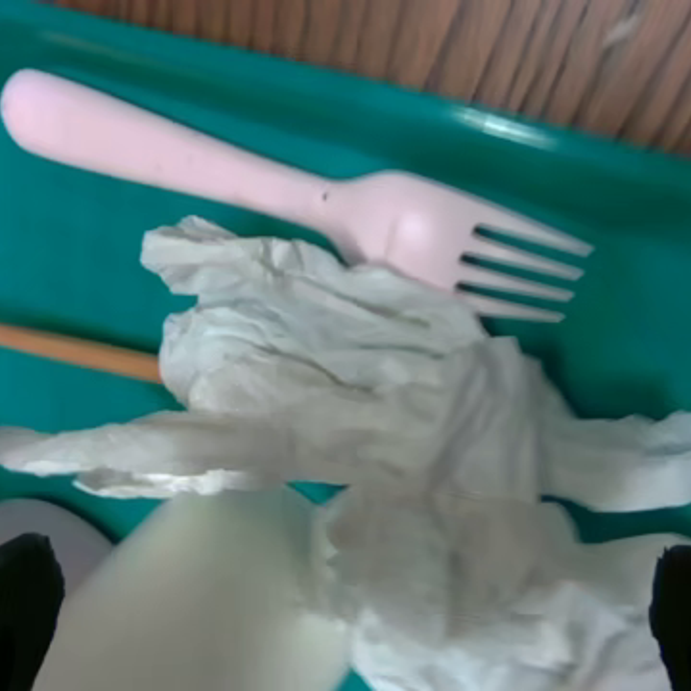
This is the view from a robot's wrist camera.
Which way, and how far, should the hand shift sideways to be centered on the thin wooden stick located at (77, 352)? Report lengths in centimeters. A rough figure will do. left 8 cm
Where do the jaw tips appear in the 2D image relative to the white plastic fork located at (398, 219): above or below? below
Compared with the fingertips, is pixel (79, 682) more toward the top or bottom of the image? bottom
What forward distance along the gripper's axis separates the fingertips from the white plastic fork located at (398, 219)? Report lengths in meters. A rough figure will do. about 0.06 m
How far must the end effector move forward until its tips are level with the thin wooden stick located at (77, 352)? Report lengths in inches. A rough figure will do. about 4 in
